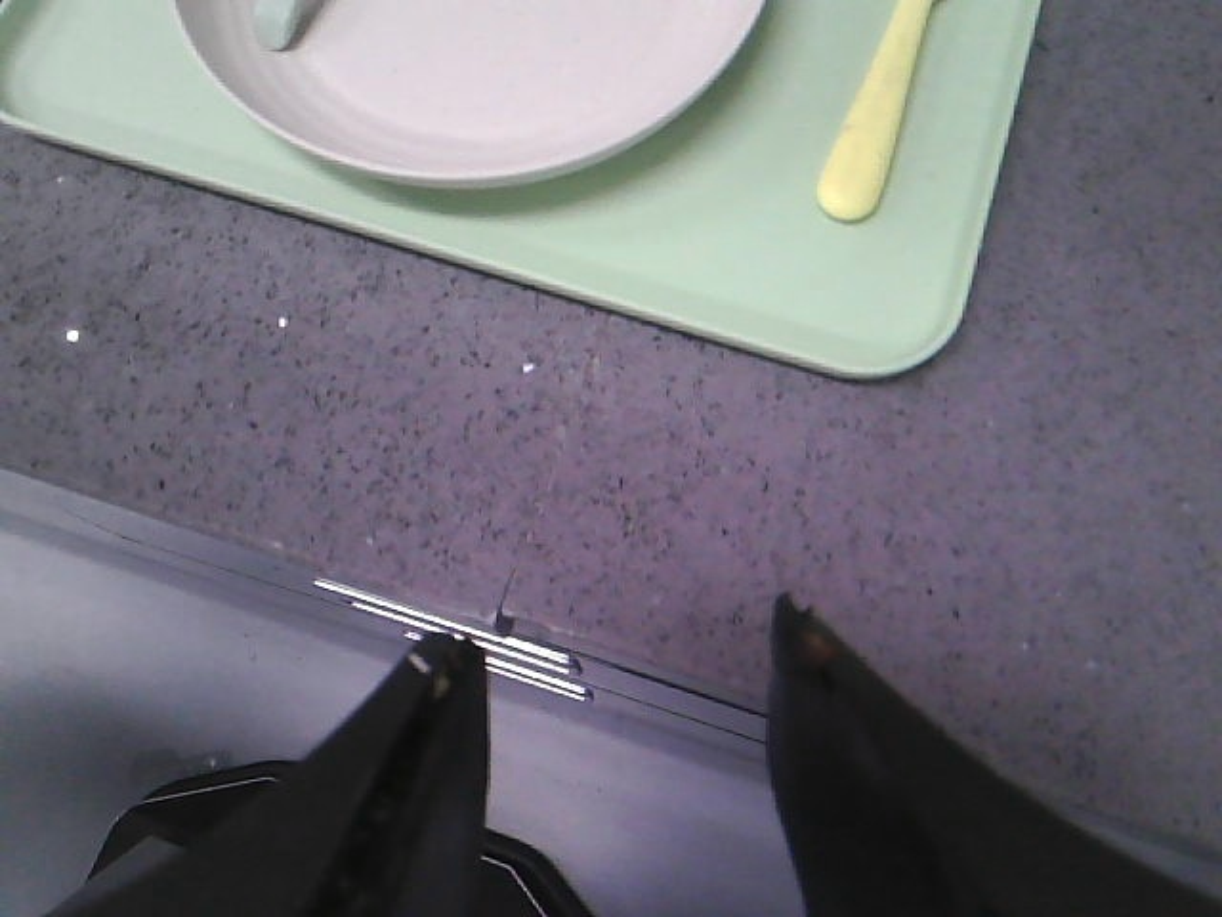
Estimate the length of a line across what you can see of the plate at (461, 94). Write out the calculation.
Physical size ≈ 16.1 cm
Edge pixels: (228, 93), (699, 93)
Apparent size = 699 - 228 = 471 px
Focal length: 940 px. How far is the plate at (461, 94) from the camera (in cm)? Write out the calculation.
Depth = focal length · physical size / apparent size = 940 · 16.1 / 471 = 32.1 cm
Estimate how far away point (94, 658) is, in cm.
114.5
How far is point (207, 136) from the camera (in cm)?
35.1
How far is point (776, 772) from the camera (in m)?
0.112
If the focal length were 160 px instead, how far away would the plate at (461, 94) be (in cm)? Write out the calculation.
Depth = focal length · physical size / apparent size = 160 · 16.1 / 471 = 5.5 cm
